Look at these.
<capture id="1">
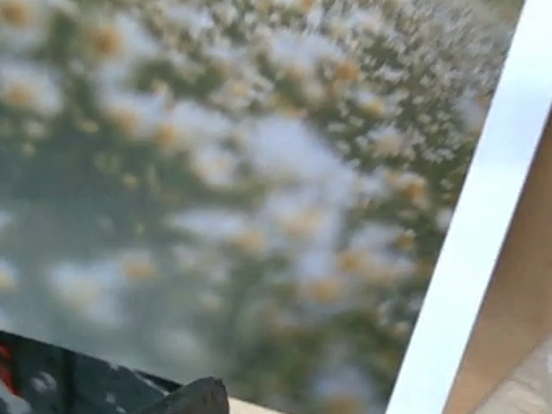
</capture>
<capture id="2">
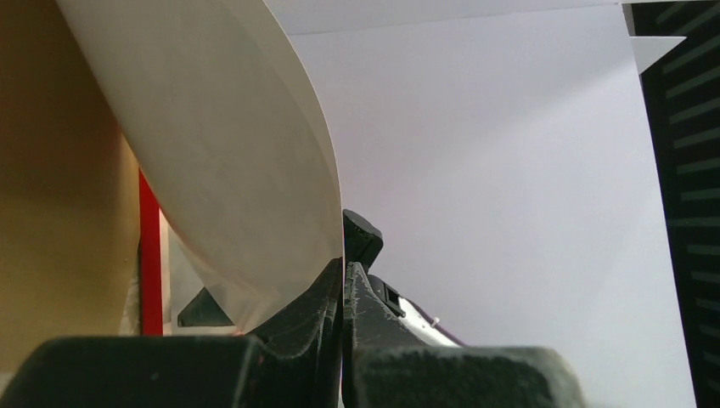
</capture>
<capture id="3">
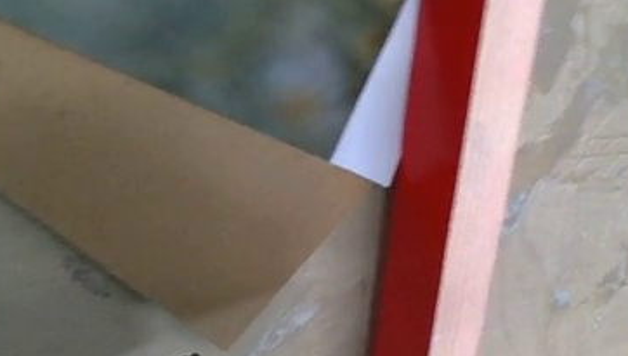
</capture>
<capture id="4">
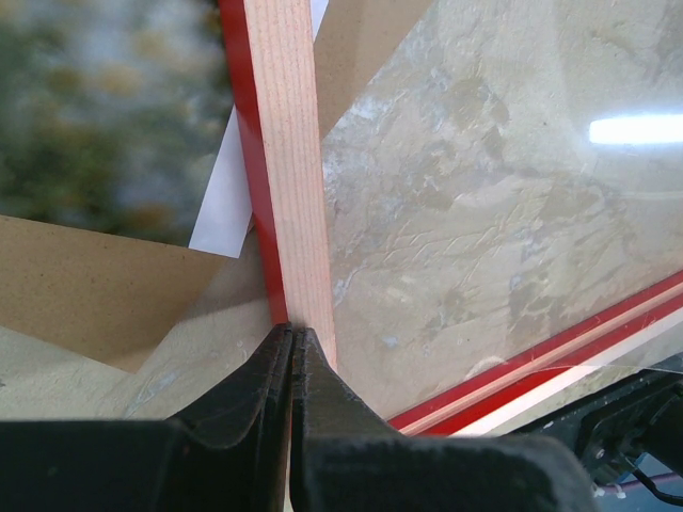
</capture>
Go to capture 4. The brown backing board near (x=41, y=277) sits 4.7 in from the camera.
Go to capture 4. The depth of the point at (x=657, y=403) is 15.6 in.
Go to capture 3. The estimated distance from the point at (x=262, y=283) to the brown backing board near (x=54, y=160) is 2.1 in.
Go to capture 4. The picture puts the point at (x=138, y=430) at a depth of 1.3 in.
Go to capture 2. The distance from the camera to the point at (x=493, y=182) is 34.6 in.
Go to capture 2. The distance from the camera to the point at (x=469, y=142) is 35.1 in.
